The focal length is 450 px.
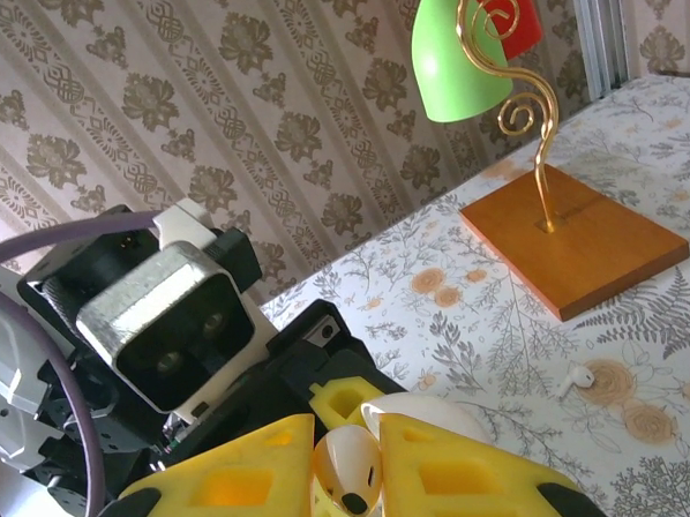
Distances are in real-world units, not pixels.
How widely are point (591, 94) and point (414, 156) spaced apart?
1.016 feet

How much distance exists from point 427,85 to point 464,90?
1.47 inches

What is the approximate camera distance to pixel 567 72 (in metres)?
0.70

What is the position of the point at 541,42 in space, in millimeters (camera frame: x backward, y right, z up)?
(-667, 291, 320)

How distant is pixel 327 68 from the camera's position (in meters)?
0.60

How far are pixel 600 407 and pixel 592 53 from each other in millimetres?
582

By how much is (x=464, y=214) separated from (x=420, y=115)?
199mm

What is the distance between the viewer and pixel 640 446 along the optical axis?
29.2 cm

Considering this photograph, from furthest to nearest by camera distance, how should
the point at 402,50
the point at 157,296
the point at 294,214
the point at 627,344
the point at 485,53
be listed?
the point at 294,214
the point at 402,50
the point at 485,53
the point at 627,344
the point at 157,296

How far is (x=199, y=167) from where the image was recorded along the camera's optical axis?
2.014 ft

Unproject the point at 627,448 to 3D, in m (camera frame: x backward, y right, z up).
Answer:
(-0.295, 0.187, -0.126)

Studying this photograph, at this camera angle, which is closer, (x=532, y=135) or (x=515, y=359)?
(x=515, y=359)

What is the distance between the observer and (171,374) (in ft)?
0.45

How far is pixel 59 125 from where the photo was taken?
1.791 feet

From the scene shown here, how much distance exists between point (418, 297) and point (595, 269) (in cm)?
17.9

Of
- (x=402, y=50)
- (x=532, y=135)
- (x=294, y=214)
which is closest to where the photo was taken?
(x=402, y=50)

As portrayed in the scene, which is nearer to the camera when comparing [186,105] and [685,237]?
[685,237]

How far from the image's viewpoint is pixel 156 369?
0.13 meters

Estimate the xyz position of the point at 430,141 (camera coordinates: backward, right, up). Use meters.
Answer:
(-0.689, 0.131, 0.178)

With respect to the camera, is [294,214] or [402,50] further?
[294,214]

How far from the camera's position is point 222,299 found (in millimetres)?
140

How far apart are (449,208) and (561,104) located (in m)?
0.29

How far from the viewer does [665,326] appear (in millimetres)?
346
